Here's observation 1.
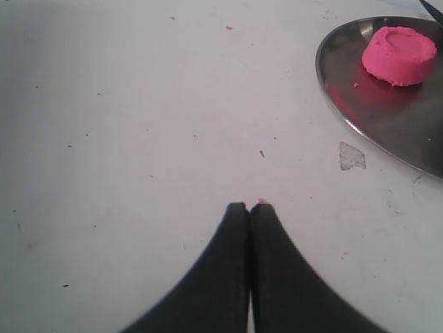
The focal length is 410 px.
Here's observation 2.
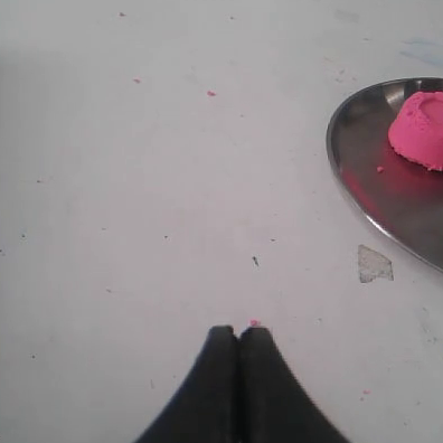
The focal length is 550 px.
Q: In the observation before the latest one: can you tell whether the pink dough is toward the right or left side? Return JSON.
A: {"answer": "right"}
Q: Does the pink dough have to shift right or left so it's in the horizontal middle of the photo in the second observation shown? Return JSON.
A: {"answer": "left"}
